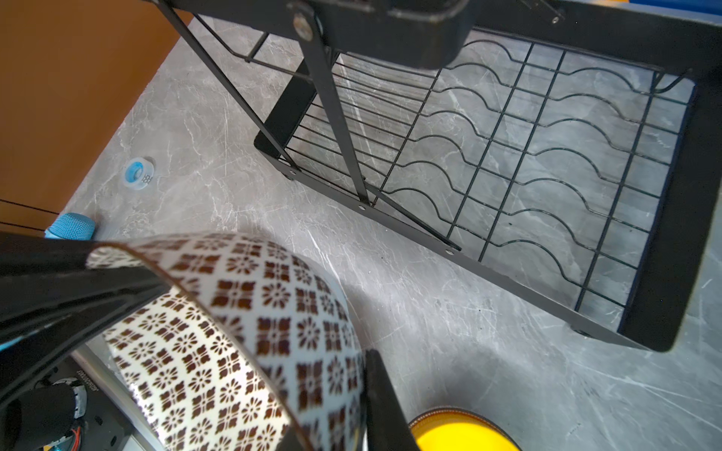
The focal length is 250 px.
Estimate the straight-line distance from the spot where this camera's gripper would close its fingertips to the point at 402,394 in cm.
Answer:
21.6

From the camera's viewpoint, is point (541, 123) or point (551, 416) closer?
point (551, 416)

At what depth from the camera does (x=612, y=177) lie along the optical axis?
0.863 ft

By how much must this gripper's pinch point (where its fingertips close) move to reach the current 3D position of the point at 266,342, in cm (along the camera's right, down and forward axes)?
(-2.0, -2.5, -3.8)

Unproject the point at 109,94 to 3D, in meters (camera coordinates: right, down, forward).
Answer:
(-0.437, -0.211, 0.453)

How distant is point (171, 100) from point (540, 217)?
1.962 ft

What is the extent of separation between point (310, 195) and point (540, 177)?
27.6 cm

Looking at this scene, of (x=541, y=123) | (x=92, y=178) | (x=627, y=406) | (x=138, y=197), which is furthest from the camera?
(x=92, y=178)

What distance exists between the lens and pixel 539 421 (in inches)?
9.39

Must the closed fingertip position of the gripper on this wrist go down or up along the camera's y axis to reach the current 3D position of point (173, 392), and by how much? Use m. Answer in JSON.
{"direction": "down", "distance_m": 0.028}

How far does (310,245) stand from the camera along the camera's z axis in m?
0.33

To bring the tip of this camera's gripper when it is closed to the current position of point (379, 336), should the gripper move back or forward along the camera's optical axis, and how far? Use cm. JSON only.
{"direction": "forward", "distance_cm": 19.1}

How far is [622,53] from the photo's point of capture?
0.28m

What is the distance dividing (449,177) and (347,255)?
15.3 cm

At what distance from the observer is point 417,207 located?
309 millimetres

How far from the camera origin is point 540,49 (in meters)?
0.31

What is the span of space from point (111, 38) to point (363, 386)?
64.1cm

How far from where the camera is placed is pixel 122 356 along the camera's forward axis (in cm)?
11.0

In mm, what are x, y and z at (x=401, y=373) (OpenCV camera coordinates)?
(51, 154, 272)

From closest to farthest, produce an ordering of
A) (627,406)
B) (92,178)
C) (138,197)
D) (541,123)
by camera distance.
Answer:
1. (627,406)
2. (541,123)
3. (138,197)
4. (92,178)

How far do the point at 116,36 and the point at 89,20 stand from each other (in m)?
0.03

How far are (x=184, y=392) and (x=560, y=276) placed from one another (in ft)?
1.07

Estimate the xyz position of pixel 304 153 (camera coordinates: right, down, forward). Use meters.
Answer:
(-0.070, -0.090, 0.368)

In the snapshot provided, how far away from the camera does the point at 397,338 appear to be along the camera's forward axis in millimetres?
282

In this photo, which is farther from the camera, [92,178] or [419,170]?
[92,178]

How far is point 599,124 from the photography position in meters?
0.28

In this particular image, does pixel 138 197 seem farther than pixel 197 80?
No
